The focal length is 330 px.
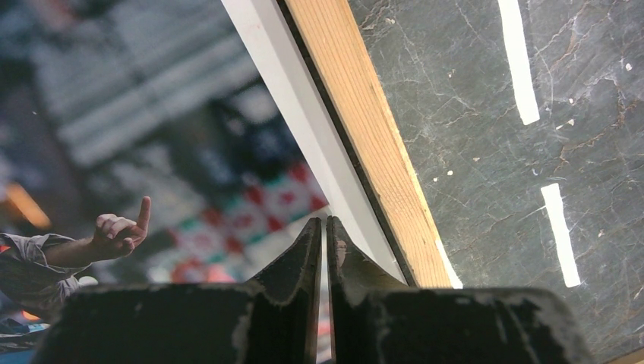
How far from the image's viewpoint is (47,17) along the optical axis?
10.3 cm

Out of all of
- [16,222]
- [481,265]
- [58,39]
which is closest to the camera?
[58,39]

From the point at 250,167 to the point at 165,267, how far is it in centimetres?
6.2

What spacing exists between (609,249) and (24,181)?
0.285 m

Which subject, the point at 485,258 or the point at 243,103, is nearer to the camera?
the point at 243,103

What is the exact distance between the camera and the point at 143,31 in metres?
0.107

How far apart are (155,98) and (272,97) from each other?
0.136 ft

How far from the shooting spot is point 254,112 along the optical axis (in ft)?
0.402

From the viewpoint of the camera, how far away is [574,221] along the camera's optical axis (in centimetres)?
17.5

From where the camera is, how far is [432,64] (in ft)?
0.431

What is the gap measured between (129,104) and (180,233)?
0.180 feet

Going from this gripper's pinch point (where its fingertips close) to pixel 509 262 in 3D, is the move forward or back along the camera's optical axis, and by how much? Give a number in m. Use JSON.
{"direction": "forward", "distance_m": 0.030}

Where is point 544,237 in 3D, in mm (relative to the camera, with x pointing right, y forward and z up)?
(118, 176, -30)

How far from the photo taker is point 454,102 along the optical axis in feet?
0.456

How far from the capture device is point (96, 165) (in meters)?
0.123

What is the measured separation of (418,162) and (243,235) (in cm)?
8.4

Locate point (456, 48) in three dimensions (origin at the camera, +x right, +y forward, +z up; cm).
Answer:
(5.1, 13.0, 5.4)

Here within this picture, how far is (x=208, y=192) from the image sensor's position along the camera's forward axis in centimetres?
13.3

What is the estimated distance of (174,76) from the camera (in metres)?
0.114

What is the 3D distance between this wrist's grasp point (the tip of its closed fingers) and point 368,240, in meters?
0.022

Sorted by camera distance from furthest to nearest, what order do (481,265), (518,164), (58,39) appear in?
(481,265)
(518,164)
(58,39)

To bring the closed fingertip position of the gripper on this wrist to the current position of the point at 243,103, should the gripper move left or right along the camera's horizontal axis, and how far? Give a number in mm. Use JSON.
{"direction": "left", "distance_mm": 29}

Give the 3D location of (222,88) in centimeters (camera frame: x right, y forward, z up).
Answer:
(-3.8, 11.8, 3.4)

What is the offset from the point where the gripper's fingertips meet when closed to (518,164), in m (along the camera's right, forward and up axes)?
(0.093, 0.007, 0.027)

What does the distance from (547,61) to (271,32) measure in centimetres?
11.5

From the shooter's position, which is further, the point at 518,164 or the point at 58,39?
the point at 518,164

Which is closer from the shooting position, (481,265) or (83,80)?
(83,80)
